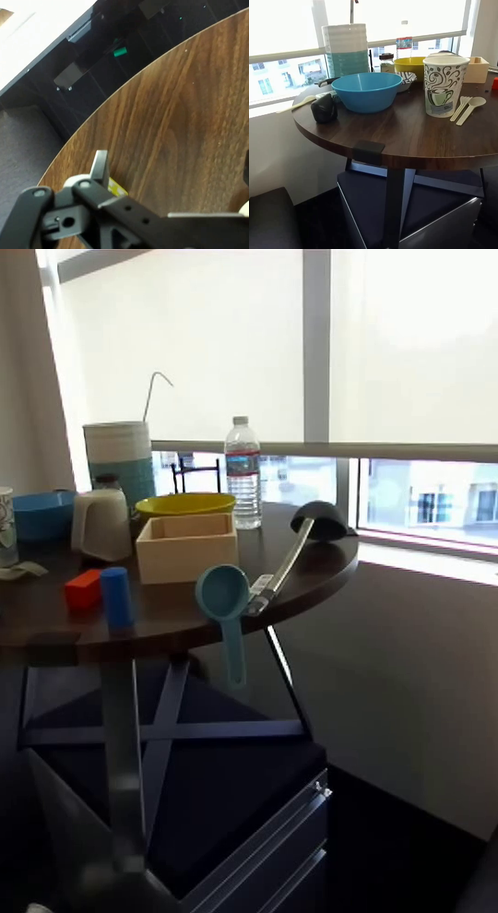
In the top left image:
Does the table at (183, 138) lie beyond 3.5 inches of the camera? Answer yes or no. Yes
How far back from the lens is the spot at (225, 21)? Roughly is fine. Estimated at 19 centimeters.
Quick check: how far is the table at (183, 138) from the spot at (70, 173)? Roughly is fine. About 11 centimeters, straight-line.
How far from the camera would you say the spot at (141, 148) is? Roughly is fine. I'd say 22 centimeters.
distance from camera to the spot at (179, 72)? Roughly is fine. That's 20 centimeters.
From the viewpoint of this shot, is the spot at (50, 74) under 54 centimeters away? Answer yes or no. No
